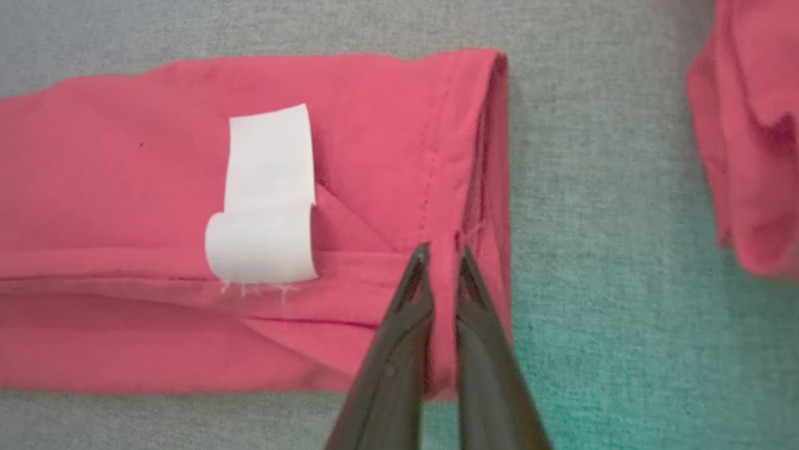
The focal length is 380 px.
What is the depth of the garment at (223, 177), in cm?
13.7
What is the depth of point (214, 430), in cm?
12.8
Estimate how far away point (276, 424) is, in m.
0.124
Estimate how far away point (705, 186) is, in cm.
11.3
